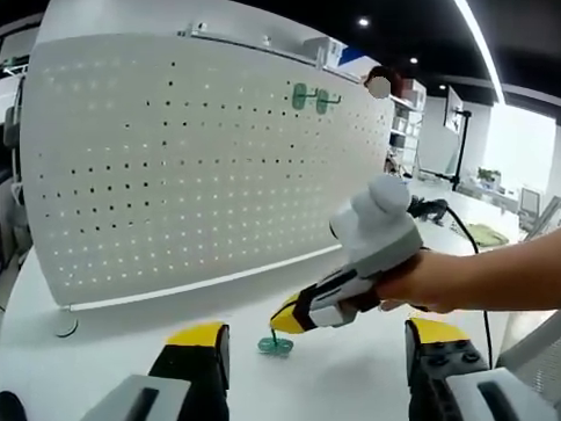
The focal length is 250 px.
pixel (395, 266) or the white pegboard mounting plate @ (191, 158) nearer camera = pixel (395, 266)
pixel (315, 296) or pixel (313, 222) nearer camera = pixel (315, 296)
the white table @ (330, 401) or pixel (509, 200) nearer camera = the white table @ (330, 401)
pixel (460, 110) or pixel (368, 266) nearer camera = pixel (368, 266)
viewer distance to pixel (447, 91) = 146.4cm
